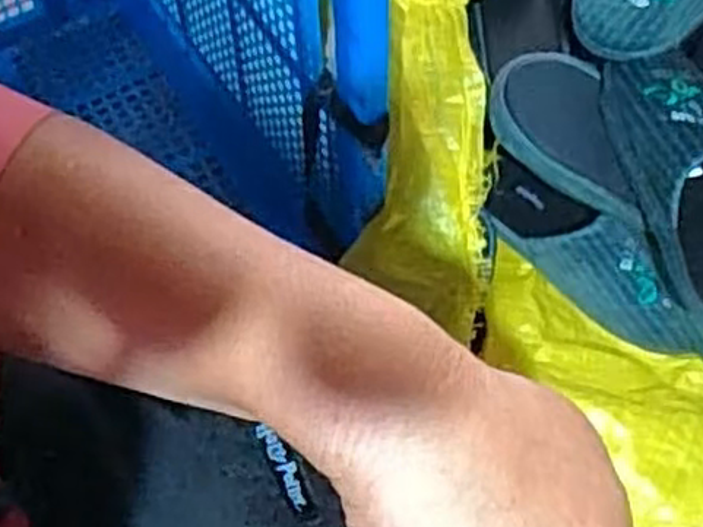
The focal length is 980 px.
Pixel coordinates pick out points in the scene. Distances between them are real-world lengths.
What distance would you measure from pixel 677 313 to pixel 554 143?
19.1 centimetres

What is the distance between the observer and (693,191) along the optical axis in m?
0.81

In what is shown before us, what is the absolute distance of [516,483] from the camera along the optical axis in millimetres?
273

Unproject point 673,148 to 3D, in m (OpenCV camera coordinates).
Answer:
(0.265, -0.097, 0.803)

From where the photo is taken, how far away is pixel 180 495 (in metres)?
0.42

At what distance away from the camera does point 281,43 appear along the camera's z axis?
0.80 meters

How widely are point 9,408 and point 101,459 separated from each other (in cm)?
4.7

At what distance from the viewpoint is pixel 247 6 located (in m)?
0.84

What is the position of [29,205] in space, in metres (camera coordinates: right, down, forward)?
(-0.100, -0.019, 0.304)

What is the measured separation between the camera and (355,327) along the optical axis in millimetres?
272

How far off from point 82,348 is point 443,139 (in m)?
0.57

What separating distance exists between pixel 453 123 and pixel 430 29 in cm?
9.8

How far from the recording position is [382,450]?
26.3 cm

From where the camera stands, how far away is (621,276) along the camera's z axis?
0.90m

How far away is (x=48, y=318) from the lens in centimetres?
31.0

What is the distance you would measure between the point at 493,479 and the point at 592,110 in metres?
0.64

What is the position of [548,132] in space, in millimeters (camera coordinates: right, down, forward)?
(174, -117, 857)
